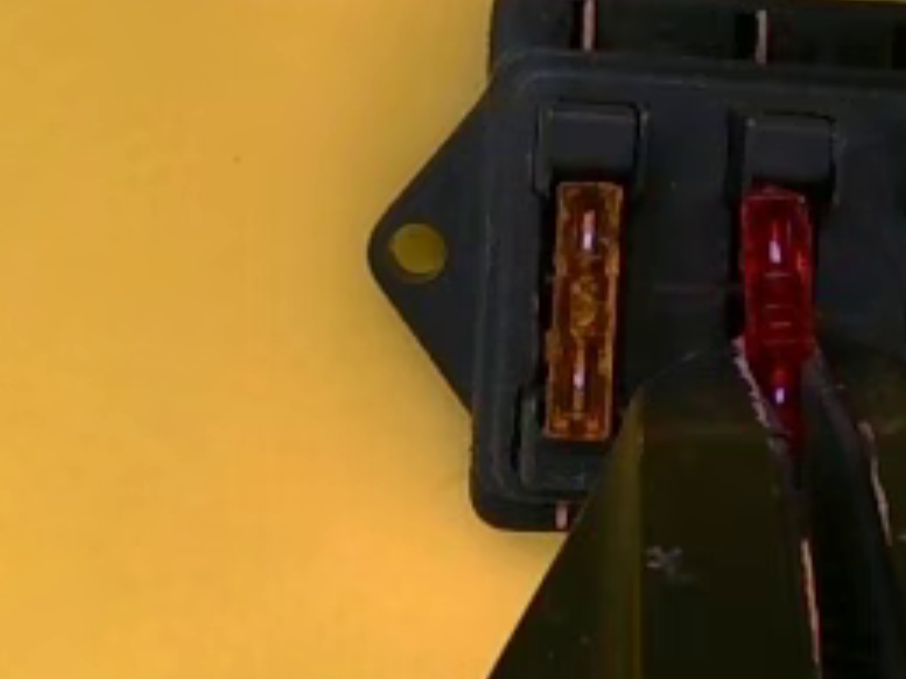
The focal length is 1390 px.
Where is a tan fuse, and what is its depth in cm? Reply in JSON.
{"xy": [589, 211], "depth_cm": 9.9}
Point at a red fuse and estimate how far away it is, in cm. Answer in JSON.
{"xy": [774, 215], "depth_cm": 10.1}
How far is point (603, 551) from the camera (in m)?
0.07
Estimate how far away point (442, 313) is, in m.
0.12
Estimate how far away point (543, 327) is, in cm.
10.2
